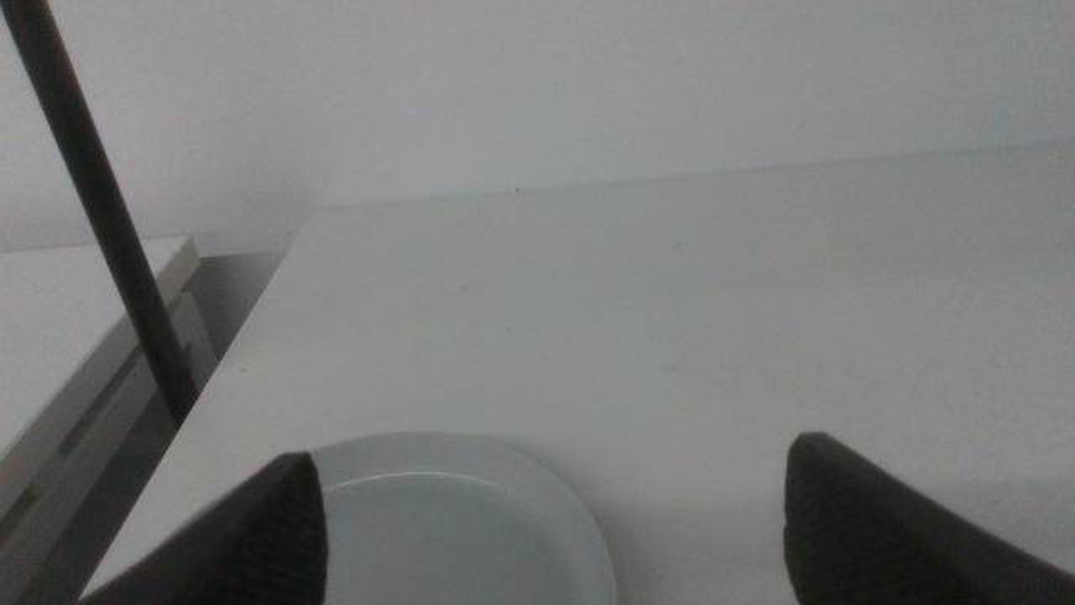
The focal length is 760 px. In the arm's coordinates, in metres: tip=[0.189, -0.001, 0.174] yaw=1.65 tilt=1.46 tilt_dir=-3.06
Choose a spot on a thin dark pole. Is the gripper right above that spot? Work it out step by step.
Thin dark pole: pixel (110, 219)
Spot straight below the gripper: below the image
Error right in the image ≈ -0.220 m
Error up in the image ≈ 0.272 m
Image right, in the arm's axes = (cos(yaw), sin(yaw)) = (cos(1.65), sin(1.65)) = (-0.079, 0.997)
Image up, in the arm's axes = (-sin(yaw), cos(yaw)) = (-0.997, -0.079)
Move = error right × image right + error up × image up = -0.220 × (-0.079, 0.997) + 0.272 × (-0.997, -0.079) = (-0.254, -0.241) m
Target = tip + move = (0.189, -0.001) + (-0.254, -0.241) = (-0.065, -0.242) m
Length of the move = √((-0.254)² + (-0.241)²) = 0.350 m
Lined up (within 0.02 m)? 0.350 ≥ 0.02, so no
